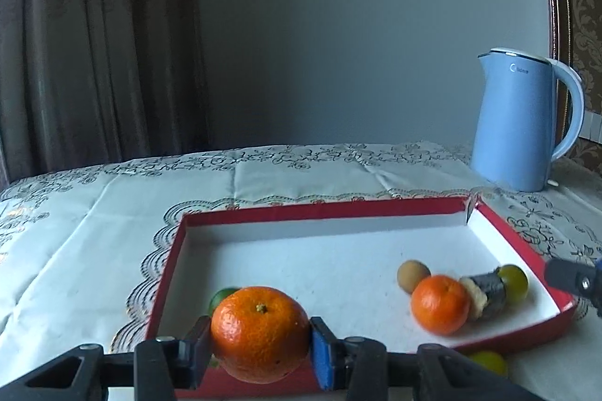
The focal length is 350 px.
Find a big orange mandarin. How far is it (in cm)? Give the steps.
Pixel: (260, 327)
Endpoints: (212, 335), (309, 335)
Apparent size = 309 − 212 = 97 px
Physical size ≈ 3.9 cm
Depth = focal length × physical size / apparent size = 350 × 3.9 / 97 = 14.1 cm
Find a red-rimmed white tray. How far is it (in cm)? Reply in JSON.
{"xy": [335, 256], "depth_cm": 31.5}
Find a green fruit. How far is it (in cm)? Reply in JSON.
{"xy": [511, 274], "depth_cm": 22.7}
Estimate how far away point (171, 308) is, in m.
0.25
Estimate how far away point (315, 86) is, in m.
1.13
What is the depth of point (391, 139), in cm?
115.1
